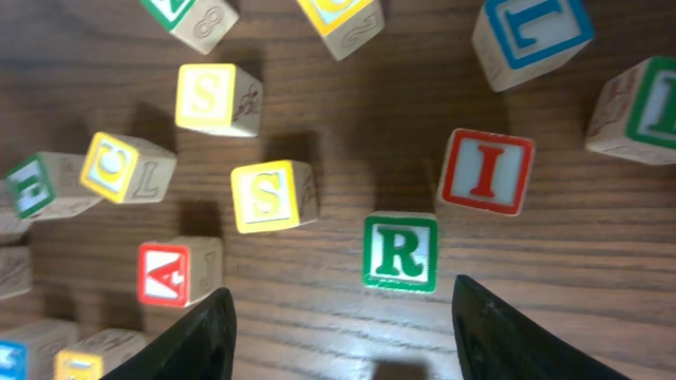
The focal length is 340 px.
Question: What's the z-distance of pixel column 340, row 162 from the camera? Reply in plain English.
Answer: Measured from the camera, pixel column 340, row 162 is 17.6 cm away.

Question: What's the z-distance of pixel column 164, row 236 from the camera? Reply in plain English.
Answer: Measured from the camera, pixel column 164, row 236 is 20.2 cm away.

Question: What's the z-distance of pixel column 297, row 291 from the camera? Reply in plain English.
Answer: Measured from the camera, pixel column 297, row 291 is 18.1 cm away.

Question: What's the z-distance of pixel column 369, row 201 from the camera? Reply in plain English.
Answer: Measured from the camera, pixel column 369, row 201 is 17.2 cm away.

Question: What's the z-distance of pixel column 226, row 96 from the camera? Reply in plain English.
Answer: Measured from the camera, pixel column 226, row 96 is 15.9 cm away.

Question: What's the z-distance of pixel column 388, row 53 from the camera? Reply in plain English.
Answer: Measured from the camera, pixel column 388, row 53 is 17.1 cm away.

